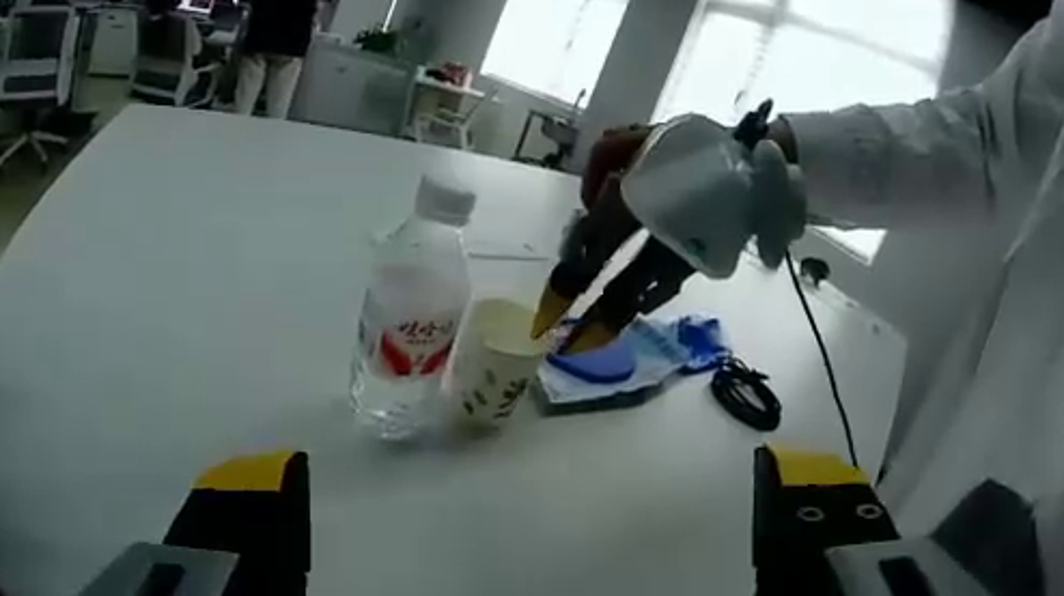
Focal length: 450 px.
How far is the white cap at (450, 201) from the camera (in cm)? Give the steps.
Actual size: about 3.0 cm
Opposite edges: (419, 191), (472, 209)
Apparent size = sqrt((472 - 419)^2 + (209 - 191)^2) = 56 px
Depth = focal length * actual size / apparent size = 450 * 3.0 / 56 = 24.1 cm
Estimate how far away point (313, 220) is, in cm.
52.9
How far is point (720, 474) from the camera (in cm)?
36.2
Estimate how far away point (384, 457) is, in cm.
26.7
